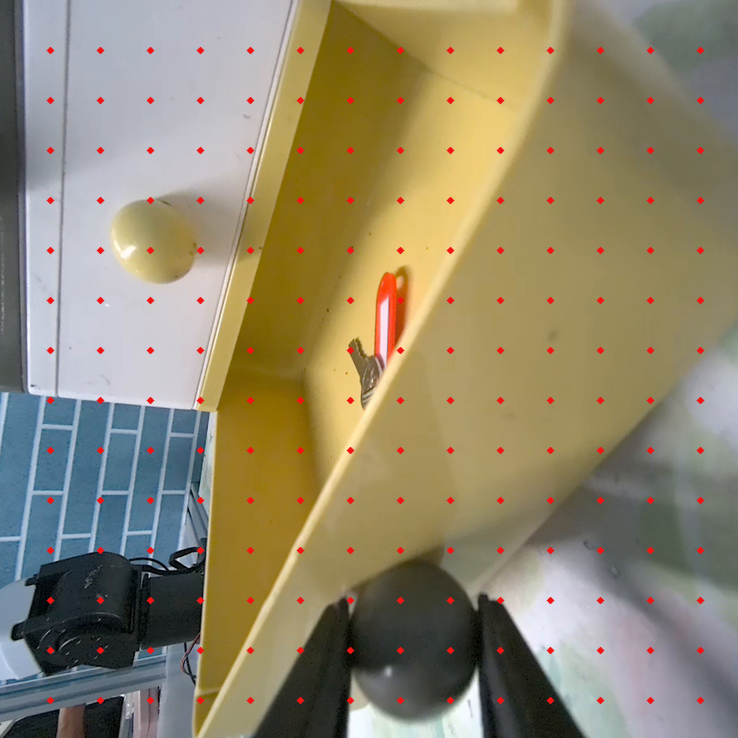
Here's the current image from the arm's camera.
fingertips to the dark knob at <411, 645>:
1.8 cm.
